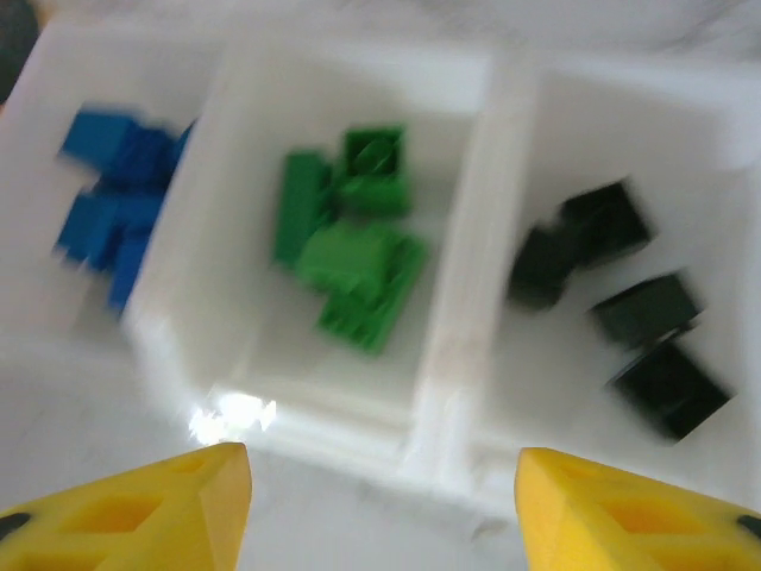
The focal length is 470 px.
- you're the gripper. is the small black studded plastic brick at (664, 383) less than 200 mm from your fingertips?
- yes
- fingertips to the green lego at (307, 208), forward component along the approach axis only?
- 15.9 cm
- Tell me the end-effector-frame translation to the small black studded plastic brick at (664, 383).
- right: 11.6 cm / down: 4.4 cm / forward: 9.0 cm
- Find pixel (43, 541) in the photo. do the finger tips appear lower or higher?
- higher
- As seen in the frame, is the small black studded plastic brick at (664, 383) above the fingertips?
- yes
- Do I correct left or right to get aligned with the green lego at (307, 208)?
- left
